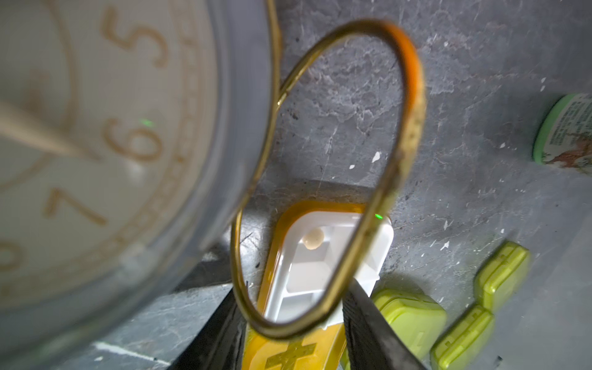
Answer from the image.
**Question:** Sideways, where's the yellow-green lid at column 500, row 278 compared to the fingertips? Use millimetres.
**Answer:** Maybe 227 millimetres right.

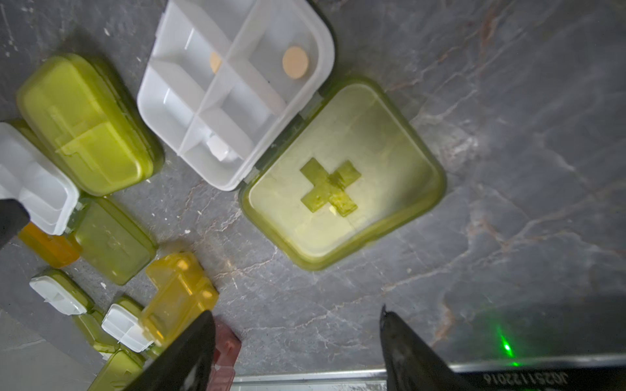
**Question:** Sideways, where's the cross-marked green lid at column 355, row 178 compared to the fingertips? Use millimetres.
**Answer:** Maybe 28 millimetres right.

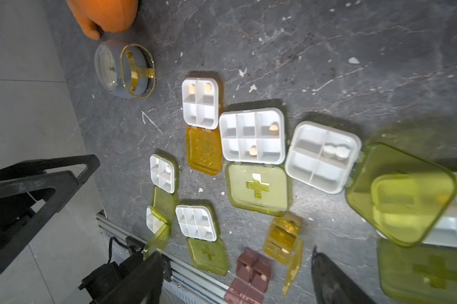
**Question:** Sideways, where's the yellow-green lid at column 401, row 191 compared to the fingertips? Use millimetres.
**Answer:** Maybe 154 millimetres right.

